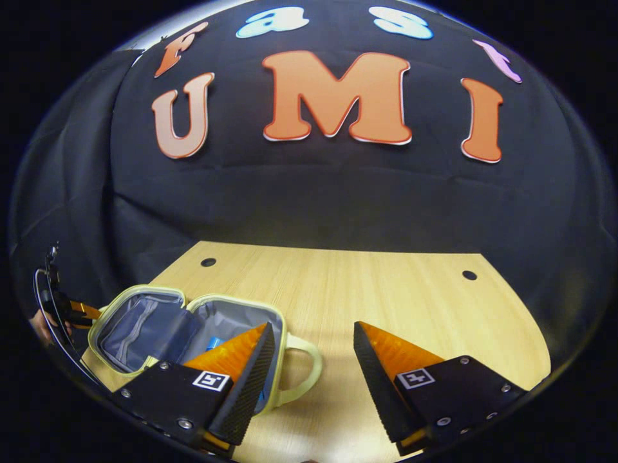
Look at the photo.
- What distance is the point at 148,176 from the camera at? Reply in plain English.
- The point at 148,176 sits about 57.2 centimetres away.
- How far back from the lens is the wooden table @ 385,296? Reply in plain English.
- About 46.4 centimetres.
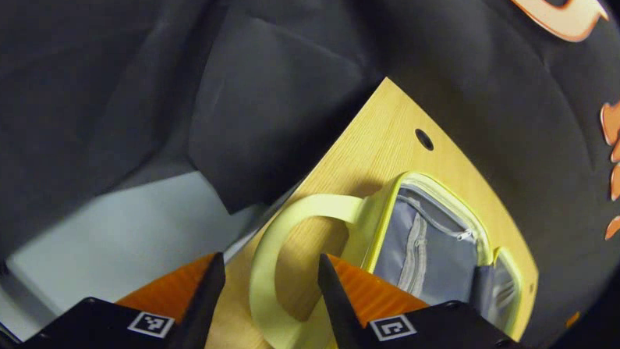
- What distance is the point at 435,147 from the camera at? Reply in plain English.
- The point at 435,147 sits about 33.4 centimetres away.
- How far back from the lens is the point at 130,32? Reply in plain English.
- About 25.8 centimetres.
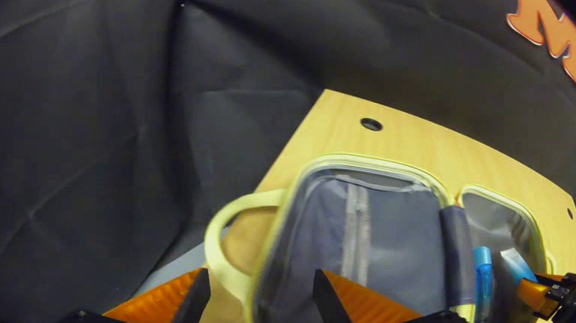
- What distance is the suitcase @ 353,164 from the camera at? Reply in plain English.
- The suitcase @ 353,164 sits about 23.2 centimetres away.
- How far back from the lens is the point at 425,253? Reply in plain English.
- About 17.4 centimetres.
